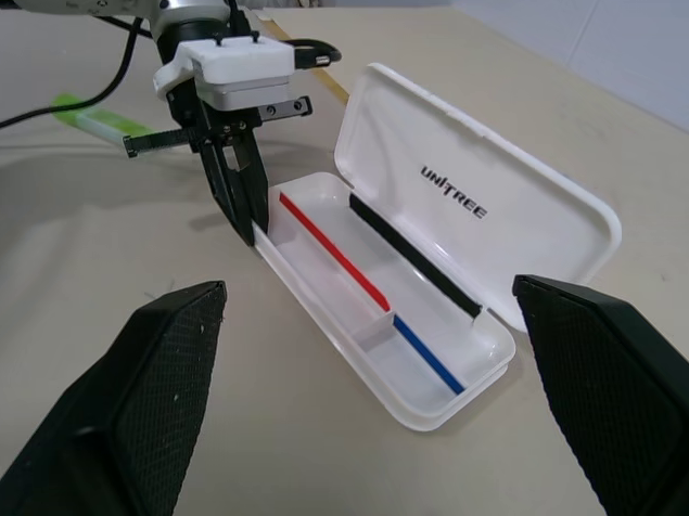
the lime-green marker @ (x=89, y=118) depth from viewpoint (centimeters): 35
point-to-point distance pixel (x=318, y=255)–the lime-green marker @ (x=89, y=118) (centimeters): 24
nearest pick (pixel (x=556, y=361), pixel (x=318, y=255)): pixel (x=556, y=361)
lens-to-pixel (x=212, y=291) distance (centimeters): 9
closest to lens, pixel (x=485, y=233) or pixel (x=596, y=136): pixel (x=485, y=233)
pixel (x=233, y=22) distance from lens (centimeters): 26
depth of pixel (x=364, y=401) (centimeters): 23
